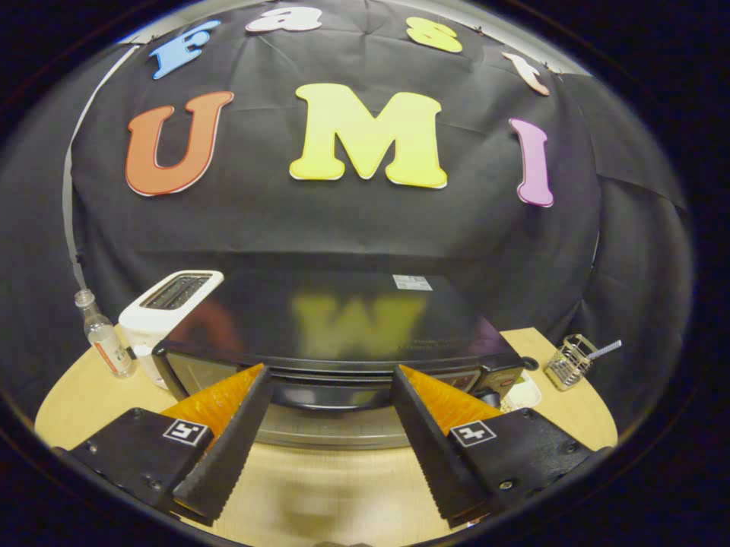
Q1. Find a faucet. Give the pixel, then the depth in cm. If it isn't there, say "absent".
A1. absent

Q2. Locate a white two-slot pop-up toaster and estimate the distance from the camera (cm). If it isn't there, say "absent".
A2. column 166, row 311, 24 cm

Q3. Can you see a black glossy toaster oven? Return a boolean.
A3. True

